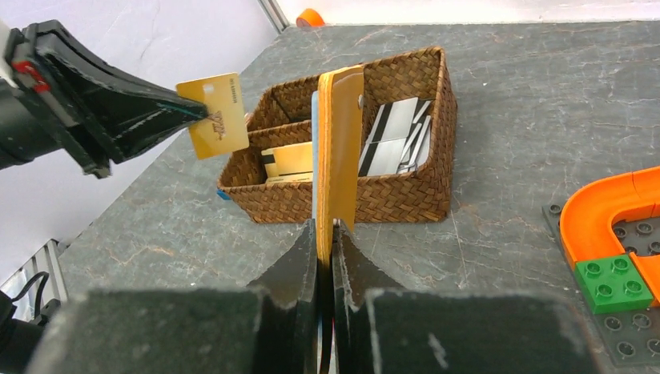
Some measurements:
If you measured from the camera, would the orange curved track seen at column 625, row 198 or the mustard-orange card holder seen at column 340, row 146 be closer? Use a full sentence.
Between the orange curved track seen at column 625, row 198 and the mustard-orange card holder seen at column 340, row 146, the one closer to the camera is the mustard-orange card holder.

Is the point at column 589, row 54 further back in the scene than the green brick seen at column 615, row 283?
yes

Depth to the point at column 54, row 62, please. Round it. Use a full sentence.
Measured from the camera, the point at column 54, row 62 is 22 cm away.

